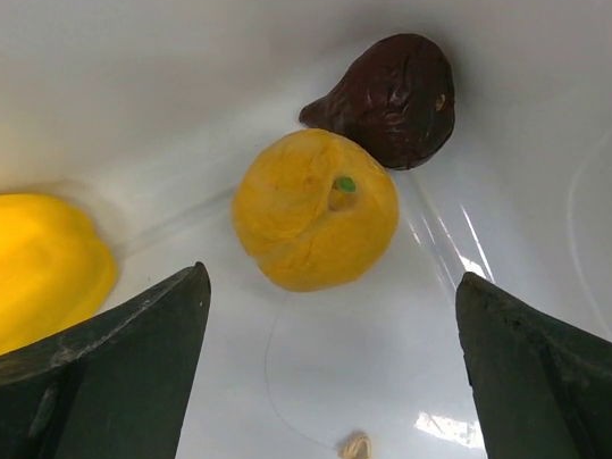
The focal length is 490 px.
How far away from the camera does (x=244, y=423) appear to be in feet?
0.75

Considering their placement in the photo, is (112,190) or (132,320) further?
(112,190)

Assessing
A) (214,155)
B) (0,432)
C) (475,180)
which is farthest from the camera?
(214,155)

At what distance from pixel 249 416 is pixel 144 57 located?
0.16 m

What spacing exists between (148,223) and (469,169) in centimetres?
14.8

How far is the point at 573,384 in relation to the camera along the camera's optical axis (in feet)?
0.24

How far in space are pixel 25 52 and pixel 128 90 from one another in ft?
0.13

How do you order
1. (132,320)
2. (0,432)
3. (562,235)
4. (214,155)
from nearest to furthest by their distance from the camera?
(0,432)
(132,320)
(562,235)
(214,155)

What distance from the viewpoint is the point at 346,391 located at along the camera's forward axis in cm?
21.9

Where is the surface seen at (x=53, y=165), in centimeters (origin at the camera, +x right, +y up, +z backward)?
(-10.2, 2.6, -20.4)

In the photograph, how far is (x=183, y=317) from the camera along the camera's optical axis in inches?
5.13

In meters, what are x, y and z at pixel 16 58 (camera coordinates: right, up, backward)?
(-0.081, 0.048, -0.141)

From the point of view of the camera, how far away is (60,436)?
0.07 m

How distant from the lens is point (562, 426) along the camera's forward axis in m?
0.08

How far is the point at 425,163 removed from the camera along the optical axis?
0.695ft

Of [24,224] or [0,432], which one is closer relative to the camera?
[0,432]

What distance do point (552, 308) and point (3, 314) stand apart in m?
0.21

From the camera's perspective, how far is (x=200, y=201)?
0.23 meters

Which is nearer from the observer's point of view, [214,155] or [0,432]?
[0,432]

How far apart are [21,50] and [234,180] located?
0.10 meters

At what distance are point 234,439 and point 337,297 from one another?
3.22 inches

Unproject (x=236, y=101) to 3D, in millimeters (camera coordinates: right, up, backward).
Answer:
(-30, 56, -215)

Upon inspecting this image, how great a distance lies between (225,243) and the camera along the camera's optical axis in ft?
0.75
